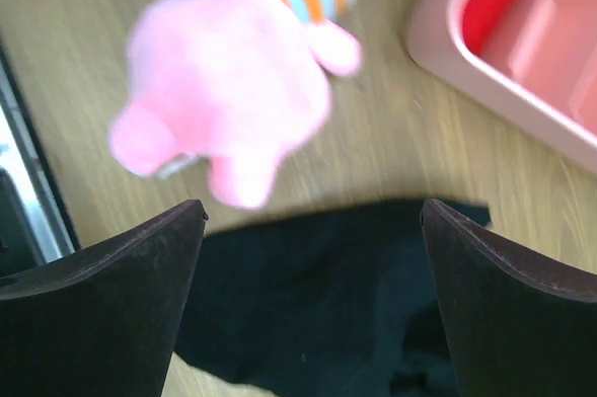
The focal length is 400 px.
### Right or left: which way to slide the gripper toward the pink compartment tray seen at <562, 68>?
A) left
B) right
B

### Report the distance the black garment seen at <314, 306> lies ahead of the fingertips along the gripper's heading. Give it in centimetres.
1.8 centimetres.

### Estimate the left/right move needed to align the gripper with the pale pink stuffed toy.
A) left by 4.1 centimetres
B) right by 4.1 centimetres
A

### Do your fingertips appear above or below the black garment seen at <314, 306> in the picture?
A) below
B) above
B

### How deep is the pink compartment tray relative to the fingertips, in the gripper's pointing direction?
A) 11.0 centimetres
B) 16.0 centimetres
B

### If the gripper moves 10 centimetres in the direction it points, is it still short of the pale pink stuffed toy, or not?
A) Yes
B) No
B

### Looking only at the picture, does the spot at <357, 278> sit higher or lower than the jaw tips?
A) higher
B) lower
B

